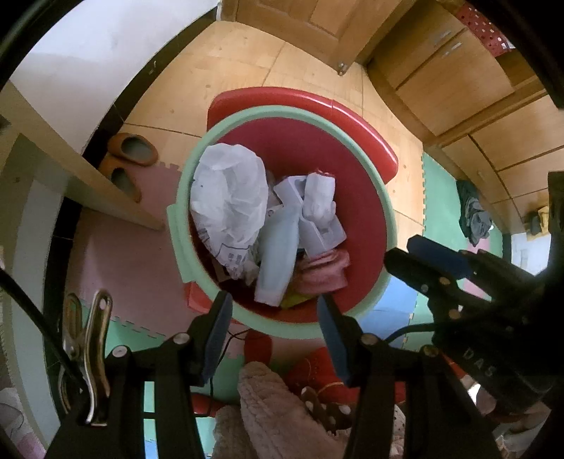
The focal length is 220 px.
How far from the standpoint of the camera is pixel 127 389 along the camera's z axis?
50 mm

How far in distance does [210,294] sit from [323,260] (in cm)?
15.9

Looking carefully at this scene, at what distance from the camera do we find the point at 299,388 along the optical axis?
1.474 feet

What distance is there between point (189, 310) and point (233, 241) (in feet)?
1.675

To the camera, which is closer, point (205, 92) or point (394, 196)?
point (205, 92)

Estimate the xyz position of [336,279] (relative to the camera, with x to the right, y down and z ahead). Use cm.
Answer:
(8.2, 4.8, 26.6)

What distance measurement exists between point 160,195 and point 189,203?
0.545 metres

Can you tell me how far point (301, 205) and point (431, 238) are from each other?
98.6 centimetres

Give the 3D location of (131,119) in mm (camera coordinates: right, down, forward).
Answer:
(-558, -481, 619)

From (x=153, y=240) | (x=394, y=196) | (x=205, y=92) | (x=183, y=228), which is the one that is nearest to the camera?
(x=183, y=228)

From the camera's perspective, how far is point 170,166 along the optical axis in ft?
2.114

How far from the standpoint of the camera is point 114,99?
49.0 cm

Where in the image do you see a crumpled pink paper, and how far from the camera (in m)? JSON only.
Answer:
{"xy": [324, 272], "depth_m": 0.270}

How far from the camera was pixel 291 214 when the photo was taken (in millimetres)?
268

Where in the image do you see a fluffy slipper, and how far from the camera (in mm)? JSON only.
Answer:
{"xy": [271, 406], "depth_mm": 383}

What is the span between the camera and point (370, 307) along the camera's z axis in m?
0.193

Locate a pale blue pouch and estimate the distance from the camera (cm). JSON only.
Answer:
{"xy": [279, 254], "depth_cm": 24.5}

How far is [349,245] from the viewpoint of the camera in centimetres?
30.2

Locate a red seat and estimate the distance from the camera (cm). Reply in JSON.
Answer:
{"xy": [353, 117], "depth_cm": 23.7}

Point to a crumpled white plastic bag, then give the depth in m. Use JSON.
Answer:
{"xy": [229, 198], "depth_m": 0.194}

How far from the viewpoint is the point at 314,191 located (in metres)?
0.285

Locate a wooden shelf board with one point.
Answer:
(88,170)
